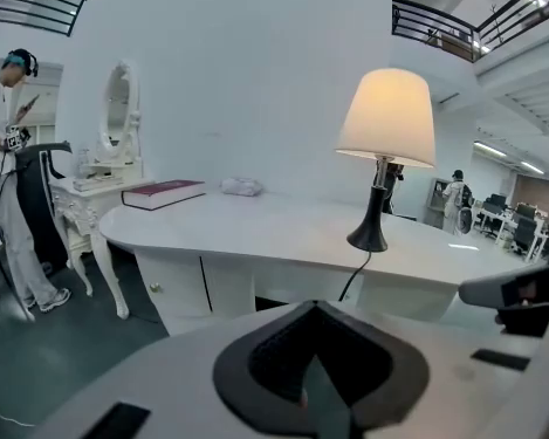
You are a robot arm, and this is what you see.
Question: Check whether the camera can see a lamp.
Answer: yes

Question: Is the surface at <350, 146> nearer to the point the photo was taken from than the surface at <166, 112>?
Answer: yes

